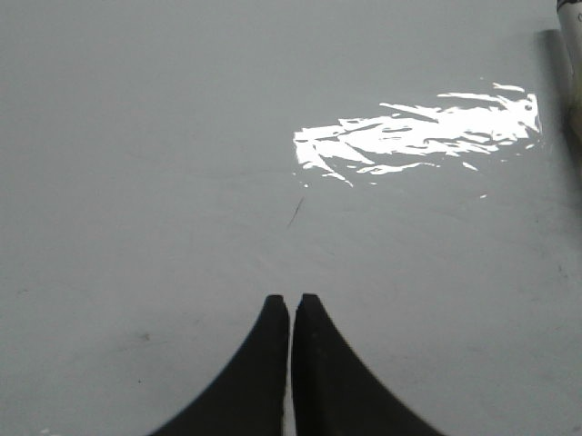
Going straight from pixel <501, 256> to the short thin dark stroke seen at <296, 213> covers 0.094m.
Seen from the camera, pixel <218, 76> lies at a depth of 0.246m.
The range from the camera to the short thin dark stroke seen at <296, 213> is 0.214m.
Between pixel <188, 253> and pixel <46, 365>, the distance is 0.073m.
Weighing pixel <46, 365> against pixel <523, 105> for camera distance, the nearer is pixel <46, 365>.
